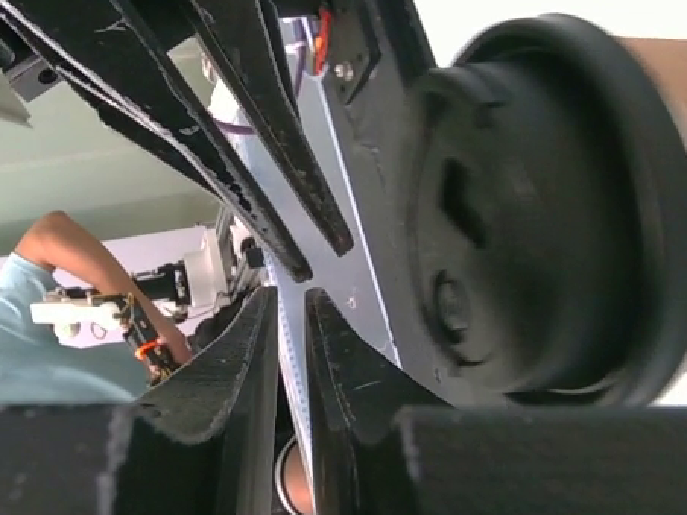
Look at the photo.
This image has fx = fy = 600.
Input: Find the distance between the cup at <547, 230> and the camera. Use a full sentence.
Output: The camera depth at the cup at <547, 230> is 10.8 centimetres.
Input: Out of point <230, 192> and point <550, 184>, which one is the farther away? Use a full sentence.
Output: Given point <230, 192> and point <550, 184>, the farther one from the lens is point <230, 192>.
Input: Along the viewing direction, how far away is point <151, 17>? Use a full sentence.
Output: In camera coordinates, point <151, 17> has a depth of 11.4 centimetres.
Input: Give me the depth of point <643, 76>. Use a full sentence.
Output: Point <643, 76> has a depth from the camera of 10.4 centimetres.
